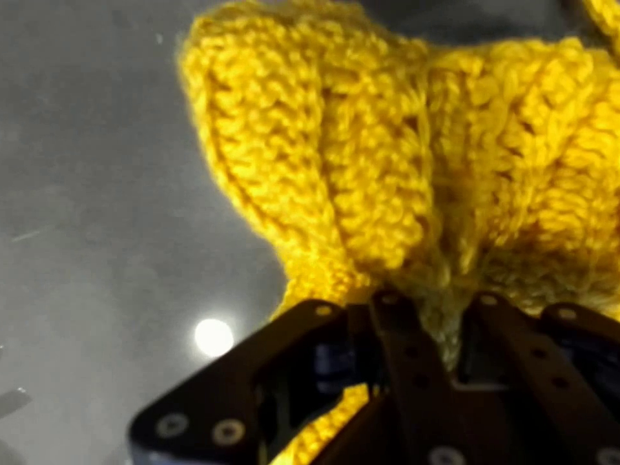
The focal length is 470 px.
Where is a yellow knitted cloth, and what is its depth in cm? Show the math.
Location: (367, 142)
Opposite edges: (455, 46), (455, 368)
Size in the image = 368 − 46 = 322 px
Actual size ≈ 9.1 cm
Depth = focal length × actual size / size in the image = 470 × 9.1 / 322 = 13.3 cm
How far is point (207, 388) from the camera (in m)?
0.092
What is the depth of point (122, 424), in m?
0.257
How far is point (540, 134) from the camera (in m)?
0.134
